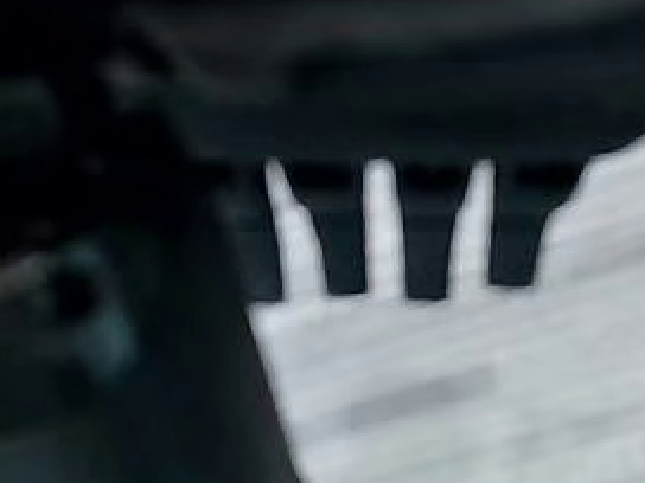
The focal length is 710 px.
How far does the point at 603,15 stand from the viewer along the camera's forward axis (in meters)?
0.052

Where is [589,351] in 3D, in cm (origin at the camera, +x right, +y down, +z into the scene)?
(24.8, 10.2, 63.4)

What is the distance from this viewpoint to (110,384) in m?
0.067

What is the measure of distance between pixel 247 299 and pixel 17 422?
0.027 m

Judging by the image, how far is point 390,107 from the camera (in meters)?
0.066

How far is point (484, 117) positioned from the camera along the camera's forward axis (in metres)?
0.067

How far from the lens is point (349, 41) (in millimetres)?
57

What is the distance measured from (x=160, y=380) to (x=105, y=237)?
0.015m

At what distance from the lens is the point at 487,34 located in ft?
0.179

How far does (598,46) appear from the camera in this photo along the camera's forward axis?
5.5 centimetres

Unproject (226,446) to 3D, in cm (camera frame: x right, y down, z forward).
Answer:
(-1.0, 2.2, 7.8)

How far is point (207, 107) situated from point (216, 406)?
0.031 metres

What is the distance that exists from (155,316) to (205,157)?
17 mm

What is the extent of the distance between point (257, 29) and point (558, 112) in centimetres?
2.8

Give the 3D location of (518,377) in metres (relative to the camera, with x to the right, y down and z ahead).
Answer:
(0.184, 0.129, 0.649)

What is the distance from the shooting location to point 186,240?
2.94 inches

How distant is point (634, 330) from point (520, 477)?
0.566 ft

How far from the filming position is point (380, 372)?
0.708 meters
